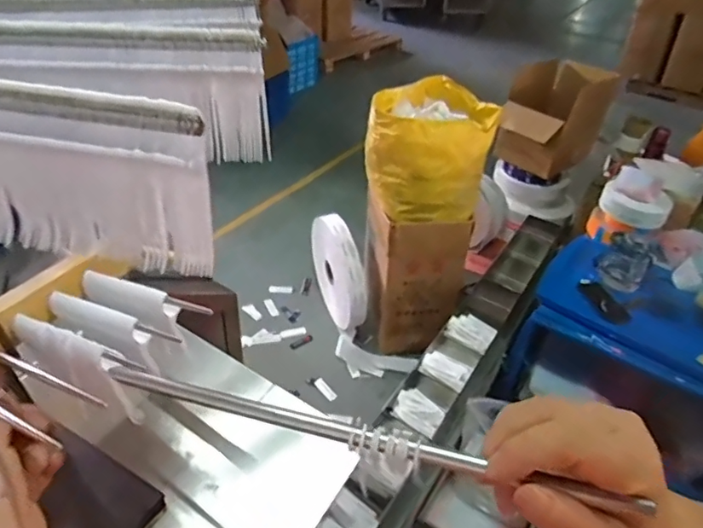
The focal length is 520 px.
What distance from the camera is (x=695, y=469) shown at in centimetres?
155.5

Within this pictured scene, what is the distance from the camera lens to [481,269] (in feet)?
7.29

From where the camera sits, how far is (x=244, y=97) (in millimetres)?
287

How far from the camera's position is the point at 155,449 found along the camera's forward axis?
16.94 inches

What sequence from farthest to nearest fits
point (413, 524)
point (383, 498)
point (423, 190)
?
point (423, 190) → point (413, 524) → point (383, 498)

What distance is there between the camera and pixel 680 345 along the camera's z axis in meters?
1.50

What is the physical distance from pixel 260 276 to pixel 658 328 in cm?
135.5

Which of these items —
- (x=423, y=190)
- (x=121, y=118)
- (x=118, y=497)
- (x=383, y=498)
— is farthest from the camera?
(x=423, y=190)

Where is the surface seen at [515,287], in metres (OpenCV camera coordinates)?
(0.536, 0.073, 1.683)

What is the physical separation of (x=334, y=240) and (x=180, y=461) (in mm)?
1310

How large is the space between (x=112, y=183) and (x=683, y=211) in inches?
77.24

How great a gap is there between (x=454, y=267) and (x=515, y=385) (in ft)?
1.28

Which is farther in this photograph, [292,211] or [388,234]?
[292,211]

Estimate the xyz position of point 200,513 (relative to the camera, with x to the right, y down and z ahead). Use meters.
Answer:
(-0.111, 0.183, 0.398)

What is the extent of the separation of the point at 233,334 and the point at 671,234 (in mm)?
1547

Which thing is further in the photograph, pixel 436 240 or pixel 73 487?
pixel 436 240

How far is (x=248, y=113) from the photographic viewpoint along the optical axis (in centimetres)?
29.3

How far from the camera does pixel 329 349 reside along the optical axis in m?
1.81

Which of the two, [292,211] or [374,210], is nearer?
[374,210]

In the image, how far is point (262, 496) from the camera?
0.41 m

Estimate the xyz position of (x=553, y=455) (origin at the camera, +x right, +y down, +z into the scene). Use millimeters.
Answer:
(88, 82, 232)

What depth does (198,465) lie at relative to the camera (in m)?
0.43

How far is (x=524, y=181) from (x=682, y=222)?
1.952ft
